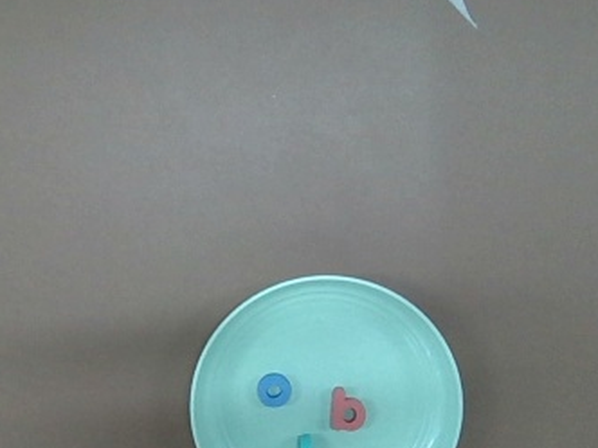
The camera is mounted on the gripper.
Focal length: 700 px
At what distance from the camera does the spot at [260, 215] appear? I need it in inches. Roughly 20.5 in
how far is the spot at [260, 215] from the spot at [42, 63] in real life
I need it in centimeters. Roughly 19.6 cm
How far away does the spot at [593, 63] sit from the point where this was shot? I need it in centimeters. Roughly 53.5 cm
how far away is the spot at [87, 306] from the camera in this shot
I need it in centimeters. Roughly 51.4 cm
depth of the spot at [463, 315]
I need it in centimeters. Roughly 53.3 cm
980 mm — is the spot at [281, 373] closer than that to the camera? Yes
